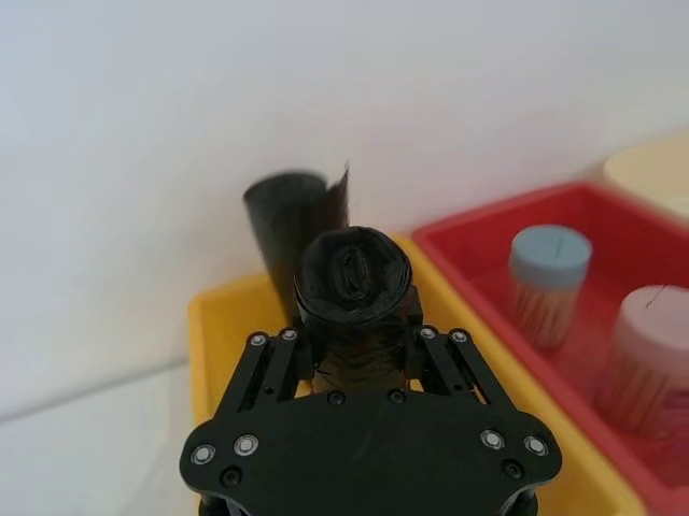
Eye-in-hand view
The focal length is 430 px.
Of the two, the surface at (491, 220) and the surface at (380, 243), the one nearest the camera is the surface at (380, 243).
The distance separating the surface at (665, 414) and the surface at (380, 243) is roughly 0.217 m.
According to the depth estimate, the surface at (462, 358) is 0.146 m from the camera.
